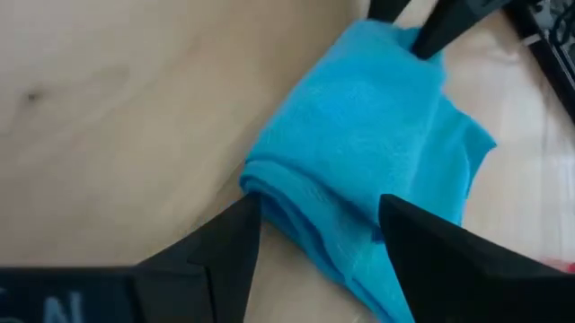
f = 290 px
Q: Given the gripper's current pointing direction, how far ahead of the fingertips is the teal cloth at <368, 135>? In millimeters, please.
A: 30 millimeters.
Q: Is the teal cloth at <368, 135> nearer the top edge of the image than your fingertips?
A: Yes.
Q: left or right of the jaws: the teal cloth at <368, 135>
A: Right.
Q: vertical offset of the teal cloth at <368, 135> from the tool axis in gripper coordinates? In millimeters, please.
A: 21 millimeters up.
